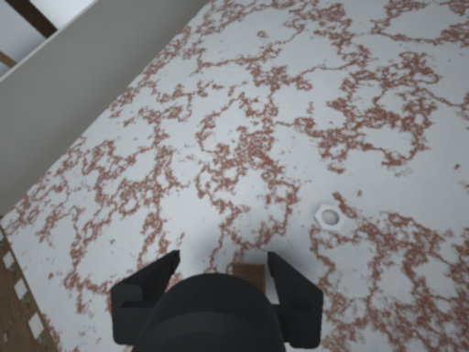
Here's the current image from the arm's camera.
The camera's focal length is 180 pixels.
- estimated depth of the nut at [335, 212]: 19cm
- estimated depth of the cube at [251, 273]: 17cm
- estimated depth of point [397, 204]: 18cm
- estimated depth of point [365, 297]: 16cm
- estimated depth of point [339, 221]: 18cm
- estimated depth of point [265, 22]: 39cm
